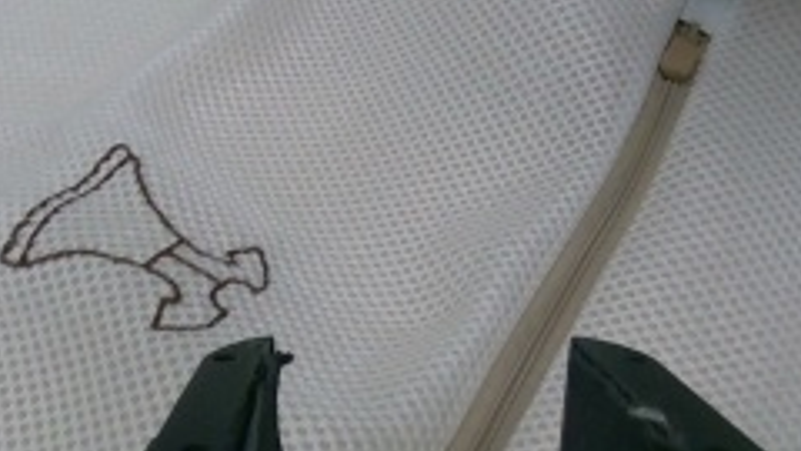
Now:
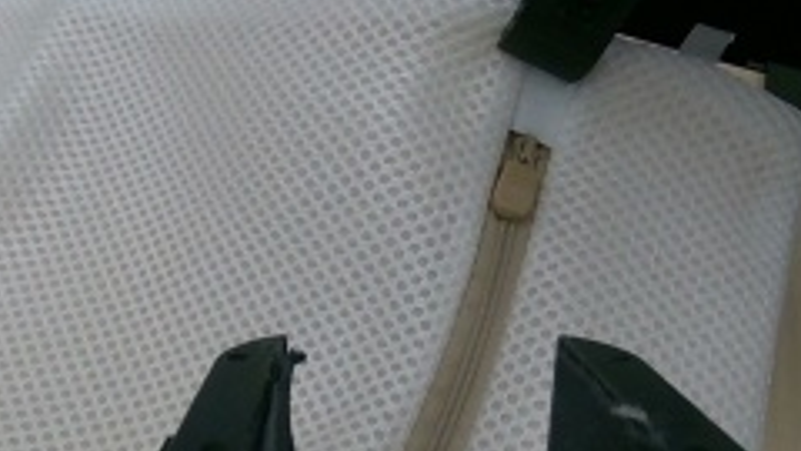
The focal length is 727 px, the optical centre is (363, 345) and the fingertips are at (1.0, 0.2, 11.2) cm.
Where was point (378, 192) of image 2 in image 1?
[563, 48]
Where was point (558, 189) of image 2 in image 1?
[714, 63]
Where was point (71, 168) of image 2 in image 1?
[319, 14]
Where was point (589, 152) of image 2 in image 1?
[742, 37]
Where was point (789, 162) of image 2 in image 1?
out of view
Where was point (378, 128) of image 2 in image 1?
[568, 3]
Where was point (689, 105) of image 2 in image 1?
out of view
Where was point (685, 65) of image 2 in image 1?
out of view
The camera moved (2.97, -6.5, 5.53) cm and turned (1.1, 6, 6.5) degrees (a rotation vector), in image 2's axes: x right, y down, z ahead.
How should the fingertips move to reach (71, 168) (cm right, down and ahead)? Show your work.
Match in image 1: (319, 14)
Lens distortion: small
With the camera's turn undone = (319, 14) rotated by (-1.1, -6, -6.5) degrees = (206, 37)
Shift in x = 206 - 71 = 135 px
Pixels from centre = 206 - 363 = -157 px
Depth = (focal length * move right - pixels from centre * move ahead) / shift = (727 * 2.97 - (-157) * 5.53) / 135 = (2159.19 - (-868.21)) / 135 = 3027.4 / 135 = 22.4 cm
Right of the camera = (x - centre x) * depth / focal length = (71 - 363) * 22.4 / 727 = -9.0 cm
Down from the camera = (y - centre y) * depth / focal length = (168 - 345) * 22.4 / 727 = -5.5 cm
Offset = (right, down, depth) - fingertips = (-9.0, -5.5, 22.4) - (1.0, 0.2, 11.2) = (-10.0, -5.7, 11.2) cm
Would the fingertips close on that exact spot? no
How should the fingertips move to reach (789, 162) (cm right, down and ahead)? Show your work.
Match in image 1: out of view, so can't triangulate
Estimated depth ~ 18.8 cm
Right of the camera = (x - centre x) * depth / focal length = (789 - 363) * 18.8 / 727 = 11.0 cm
Down from the camera = (y - centre y) * depth / focal length = (162 - 345) * 18.8 / 727 = -4.7 cm
Offset = (right, down, depth) - fingertips = (11.0, -4.7, 18.8) - (1.0, 0.2, 11.2) = (10.0, -4.9, 7.6) cm
Would the fingertips close on that exact spot? no
